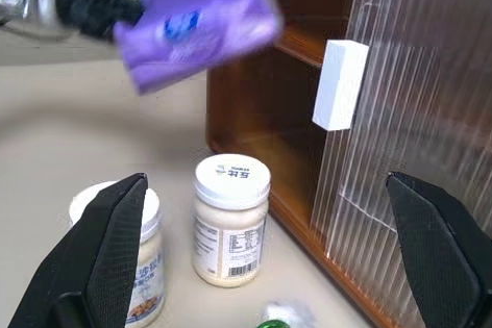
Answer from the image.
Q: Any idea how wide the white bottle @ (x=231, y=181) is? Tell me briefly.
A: From the image, the width of the white bottle @ (x=231, y=181) is estimated at 5.0 cm.
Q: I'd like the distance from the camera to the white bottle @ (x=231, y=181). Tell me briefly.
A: The estimated depth of the white bottle @ (x=231, y=181) from the camera is 29.3 cm.
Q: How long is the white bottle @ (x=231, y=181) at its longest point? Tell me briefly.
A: Measured along its longest side, the white bottle @ (x=231, y=181) is about 10.3 cm.
